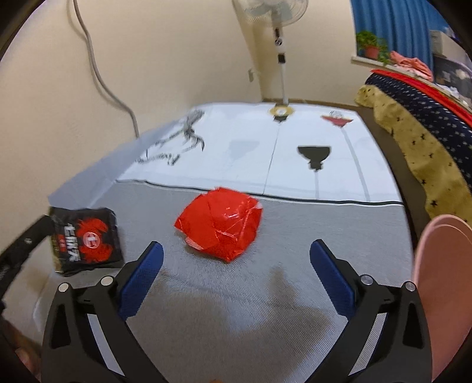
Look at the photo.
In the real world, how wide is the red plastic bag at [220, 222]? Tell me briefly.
About 7.6 cm.
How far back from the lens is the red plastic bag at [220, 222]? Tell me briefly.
16.6 cm.
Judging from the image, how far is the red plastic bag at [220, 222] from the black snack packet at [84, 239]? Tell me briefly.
About 15.0 cm.
